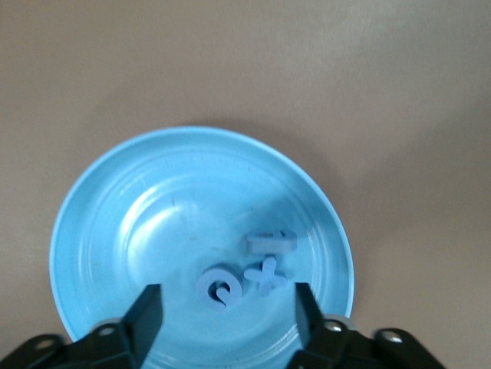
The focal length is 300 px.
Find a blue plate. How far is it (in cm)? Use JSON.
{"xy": [116, 223], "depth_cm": 20.6}
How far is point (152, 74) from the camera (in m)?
0.198
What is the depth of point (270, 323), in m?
0.211
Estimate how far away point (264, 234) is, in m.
0.199
